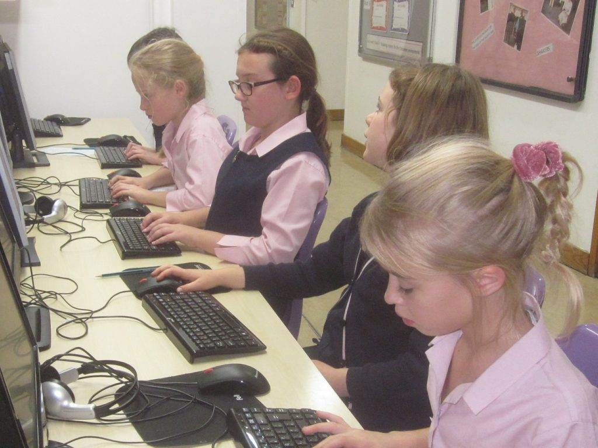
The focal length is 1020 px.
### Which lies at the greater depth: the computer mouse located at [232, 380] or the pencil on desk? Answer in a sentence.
Of the two, the computer mouse located at [232, 380] and the pencil on desk, the farther is the pencil on desk.

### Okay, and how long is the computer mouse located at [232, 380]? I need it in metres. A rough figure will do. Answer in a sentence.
The maximum extent of the computer mouse located at [232, 380] is roughly 0.1 metres.

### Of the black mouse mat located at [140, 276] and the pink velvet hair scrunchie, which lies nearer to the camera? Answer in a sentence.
Comparing how far the black mouse mat located at [140, 276] and the pink velvet hair scrunchie are from the camera, the nearer is the pink velvet hair scrunchie.

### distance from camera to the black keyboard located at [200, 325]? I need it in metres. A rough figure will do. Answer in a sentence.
From the viewpoint of this photo, the black keyboard located at [200, 325] is 1.8 metres away.

